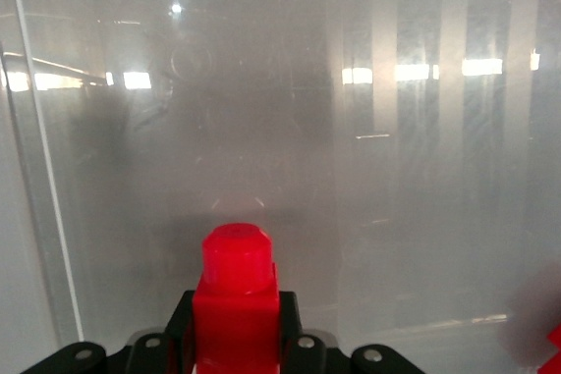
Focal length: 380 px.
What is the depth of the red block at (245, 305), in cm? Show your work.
Real size: about 3.1 cm
Endpoints: (193, 305), (279, 305)
Size in pixels = 279 - 193 = 86 px
Distance = focal length * real size / size in pixels = 380 * 3.1 / 86 = 13.7 cm
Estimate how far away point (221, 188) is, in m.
0.165
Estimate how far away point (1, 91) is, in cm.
15.4
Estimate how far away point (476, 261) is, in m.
0.180
